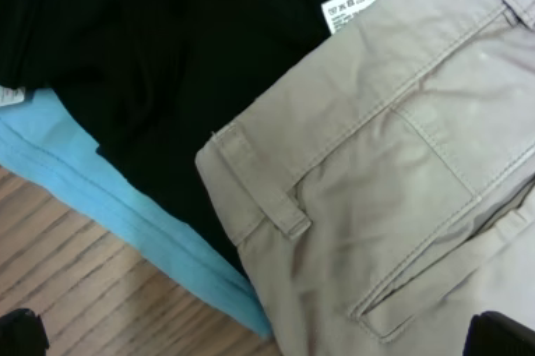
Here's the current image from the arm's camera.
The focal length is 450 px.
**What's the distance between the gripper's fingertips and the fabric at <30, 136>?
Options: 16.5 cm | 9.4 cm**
16.5 cm

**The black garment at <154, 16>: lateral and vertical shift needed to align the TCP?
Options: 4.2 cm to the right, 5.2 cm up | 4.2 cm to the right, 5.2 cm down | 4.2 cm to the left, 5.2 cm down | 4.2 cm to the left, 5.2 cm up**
4.2 cm to the left, 5.2 cm up

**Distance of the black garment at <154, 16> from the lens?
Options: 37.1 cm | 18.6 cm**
18.6 cm

